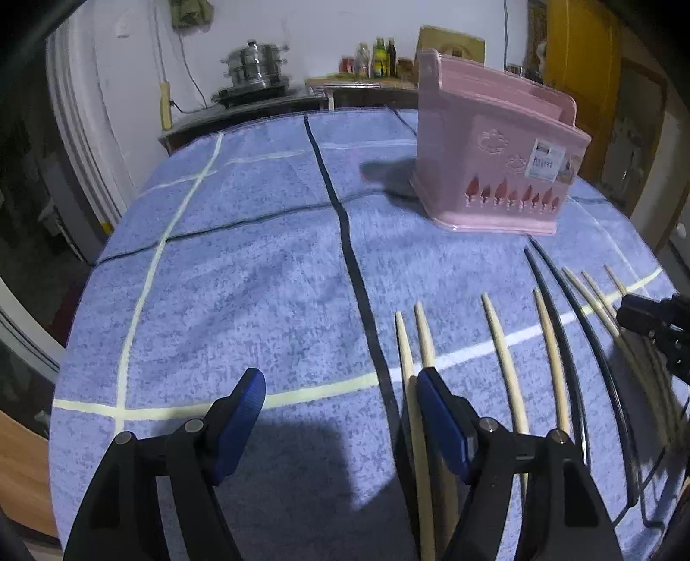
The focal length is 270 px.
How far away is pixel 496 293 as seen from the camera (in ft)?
0.502

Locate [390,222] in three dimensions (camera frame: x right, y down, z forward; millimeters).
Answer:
(37, -60, 193)

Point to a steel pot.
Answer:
(255, 65)

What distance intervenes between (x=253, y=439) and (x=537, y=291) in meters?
0.199

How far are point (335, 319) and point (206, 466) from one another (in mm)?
100

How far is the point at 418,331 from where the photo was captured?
139mm

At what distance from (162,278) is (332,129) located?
341 mm

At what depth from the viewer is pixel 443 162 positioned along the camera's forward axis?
0.165 m

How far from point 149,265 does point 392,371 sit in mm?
209

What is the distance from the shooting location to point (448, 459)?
0.072 metres

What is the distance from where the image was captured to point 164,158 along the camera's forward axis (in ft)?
2.758

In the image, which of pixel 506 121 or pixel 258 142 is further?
pixel 258 142

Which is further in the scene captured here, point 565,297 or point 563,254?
point 563,254

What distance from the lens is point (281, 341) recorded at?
0.137 meters

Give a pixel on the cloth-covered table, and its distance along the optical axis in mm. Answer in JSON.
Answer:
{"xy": [237, 281], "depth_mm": 164}

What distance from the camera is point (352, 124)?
0.371 m

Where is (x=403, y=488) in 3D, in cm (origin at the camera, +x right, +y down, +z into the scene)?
(2.6, 8.0, 9.1)

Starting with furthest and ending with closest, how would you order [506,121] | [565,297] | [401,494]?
[565,297]
[506,121]
[401,494]

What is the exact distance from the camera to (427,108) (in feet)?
0.543
